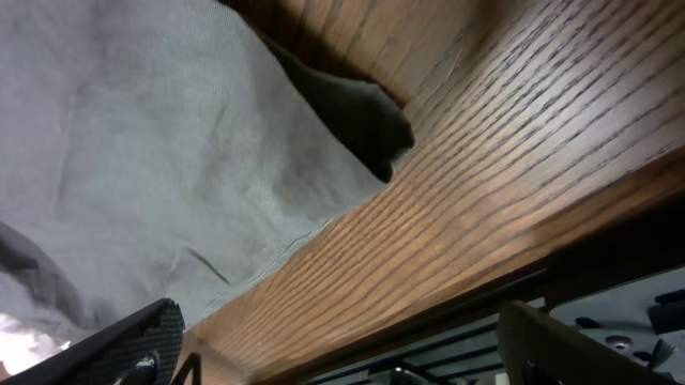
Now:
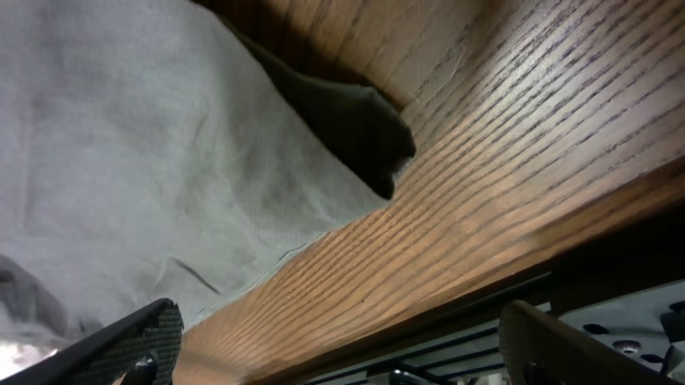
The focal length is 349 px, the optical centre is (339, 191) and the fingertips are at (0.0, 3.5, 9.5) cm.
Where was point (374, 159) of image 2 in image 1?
[375, 148]
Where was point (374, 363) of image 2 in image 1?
[375, 361]
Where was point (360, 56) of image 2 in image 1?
[366, 55]
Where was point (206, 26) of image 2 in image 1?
[230, 23]
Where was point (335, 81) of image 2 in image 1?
[343, 77]
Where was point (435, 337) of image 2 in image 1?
[435, 333]
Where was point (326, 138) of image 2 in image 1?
[332, 126]
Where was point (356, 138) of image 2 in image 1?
[361, 131]
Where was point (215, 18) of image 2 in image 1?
[239, 17]
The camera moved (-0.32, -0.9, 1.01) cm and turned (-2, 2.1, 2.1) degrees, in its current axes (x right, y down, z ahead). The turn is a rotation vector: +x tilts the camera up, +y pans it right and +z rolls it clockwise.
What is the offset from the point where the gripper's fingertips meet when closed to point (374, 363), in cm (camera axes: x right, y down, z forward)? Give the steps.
Match in image 1: (375, 361)
Lens distortion: small
With the camera's turn undone = (375, 361) rotated by (2, -2.1, -2.1) degrees = (368, 344)
Parallax in y = 344 - 363 = -19 px
Pixels from centre = 344 - 191 = 153 px
Depth = (focal length * move down - pixels from centre * move ahead) / parallax = (349 * (-0.9) - 153 * 1.01) / (-19) = (-314.1 - 154.53) / (-19) = -468.63 / (-19) = 24.7 cm
Right of the camera = (x - centre x) * depth / focal length = (374 - 339) * 24.7 / 349 = 2.5 cm
Down from the camera = (y - centre y) * depth / focal length = (363 - 191) * 24.7 / 349 = 12.2 cm
Offset = (right, down, depth) - fingertips = (2.5, 12.2, 24.7) - (0.0, 3.5, 9.5) = (2.5, 8.7, 15.2) cm
Between the fingers? no
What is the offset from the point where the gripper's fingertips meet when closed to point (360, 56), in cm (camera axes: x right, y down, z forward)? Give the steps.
Match in image 1: (366, 55)
Lens distortion: small
With the camera's turn undone = (366, 55) rotated by (2, -2.1, -2.1) degrees = (348, 40)
Parallax in y = 40 - 56 = -16 px
Pixels from centre = 40 - 191 = -151 px
Depth = (focal length * move down - pixels from centre * move ahead) / parallax = (349 * (-0.9) - (-151) * 1.01) / (-16) = (-314.1 - (-152.51)) / (-16) = -161.59 / (-16) = 10.1 cm
Right of the camera = (x - centre x) * depth / focal length = (360 - 339) * 10.1 / 349 = 0.6 cm
Down from the camera = (y - centre y) * depth / focal length = (56 - 191) * 10.1 / 349 = -3.9 cm
Offset = (right, down, depth) - fingertips = (0.6, -3.9, 10.1) - (0.0, 3.5, 9.5) = (0.6, -7.4, 0.6) cm
Between the fingers? no
